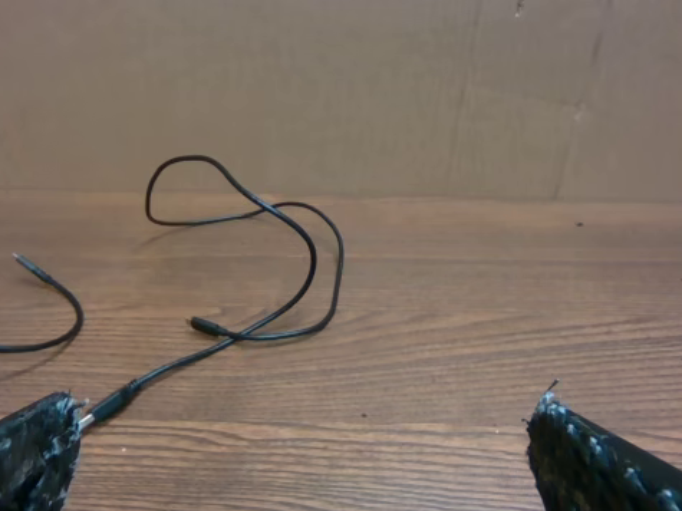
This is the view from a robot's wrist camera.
**Question:** Give the depth of the brown cardboard wall at pixel (427,85) relative to the camera. No need to be exact.
**Answer:** Around 56 cm.

**Question:** Give me the depth of the spot at (600,350). No need to be exact.
**Answer:** Around 37 cm.

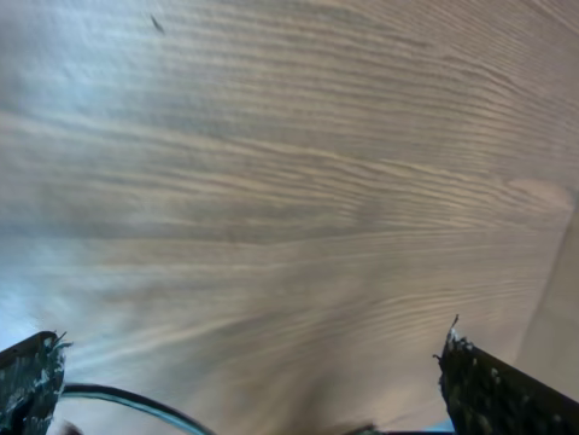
**Question:** Give the depth of the spot at (492,167) relative to the camera. No need to be exact.
**Answer:** Around 54 cm.

**Question:** Give me the depth of the spot at (404,237). No need to be exact.
**Answer:** Around 47 cm.

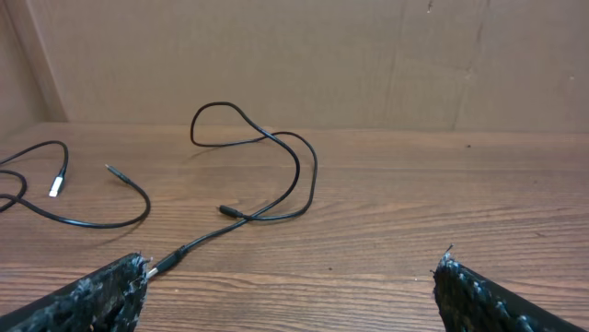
**Question:** Give the depth of the spot at (387,229) relative to the camera. No need to be exact.
**Answer:** Around 36 cm.

**Question:** Give me the depth of the brown cardboard wall at pixel (369,55). No need to be exact.
**Answer:** Around 55 cm.

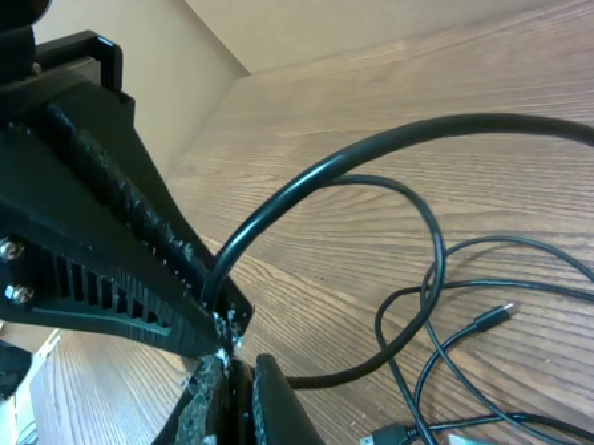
**Question:** Give the depth of the spot at (219,134) relative to the camera. No need to be exact.
**Answer:** Around 89 cm.

**Question:** Give me the depth of the spot at (169,219). No need to be exact.
**Answer:** Around 11 cm.

